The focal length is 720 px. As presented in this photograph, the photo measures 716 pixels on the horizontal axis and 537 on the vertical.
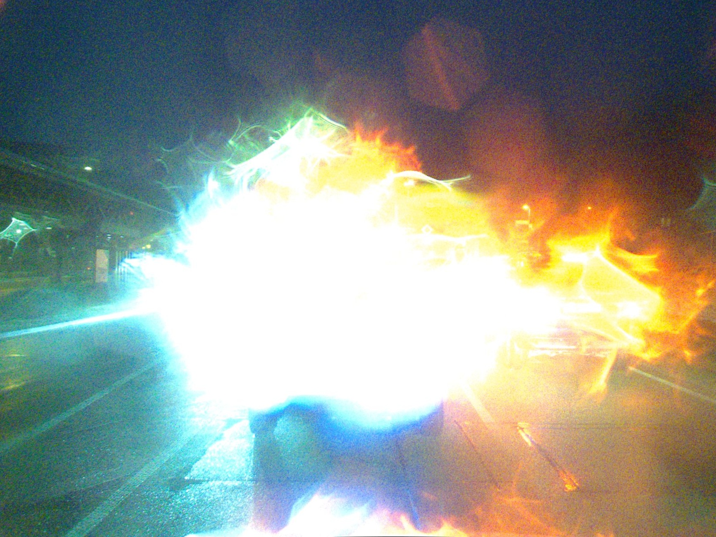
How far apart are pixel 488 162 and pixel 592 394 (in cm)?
4168

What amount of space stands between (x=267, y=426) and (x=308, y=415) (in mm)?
441

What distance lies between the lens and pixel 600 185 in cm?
3770

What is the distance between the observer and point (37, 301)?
20.8 metres

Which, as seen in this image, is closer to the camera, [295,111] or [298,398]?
[298,398]

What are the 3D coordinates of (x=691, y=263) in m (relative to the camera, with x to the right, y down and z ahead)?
(9.92, -0.14, 21.12)

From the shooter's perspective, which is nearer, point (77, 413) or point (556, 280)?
point (77, 413)

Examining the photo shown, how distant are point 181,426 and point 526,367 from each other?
5.05 meters

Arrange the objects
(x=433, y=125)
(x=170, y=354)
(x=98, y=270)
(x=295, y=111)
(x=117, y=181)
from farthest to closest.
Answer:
1. (x=433, y=125)
2. (x=117, y=181)
3. (x=98, y=270)
4. (x=295, y=111)
5. (x=170, y=354)

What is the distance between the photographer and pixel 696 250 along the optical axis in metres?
20.6

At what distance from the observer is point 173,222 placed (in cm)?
5343

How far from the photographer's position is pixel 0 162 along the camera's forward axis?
69.8 ft

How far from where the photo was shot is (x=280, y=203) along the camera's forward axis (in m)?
24.0

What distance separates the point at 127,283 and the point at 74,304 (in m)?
9.86

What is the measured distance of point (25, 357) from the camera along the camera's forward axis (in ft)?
38.9

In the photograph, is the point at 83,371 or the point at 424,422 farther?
the point at 83,371

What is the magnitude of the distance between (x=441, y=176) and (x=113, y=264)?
25112 millimetres

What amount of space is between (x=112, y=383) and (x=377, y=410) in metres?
4.88

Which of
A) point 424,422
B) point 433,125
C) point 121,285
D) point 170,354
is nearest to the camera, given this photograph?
point 424,422

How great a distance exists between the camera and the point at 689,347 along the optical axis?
482 inches

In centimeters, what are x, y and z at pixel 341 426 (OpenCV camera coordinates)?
(-14, 124, 598)

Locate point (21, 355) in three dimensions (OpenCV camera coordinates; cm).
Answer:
(-565, 139, 1241)

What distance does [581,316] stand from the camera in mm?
10122
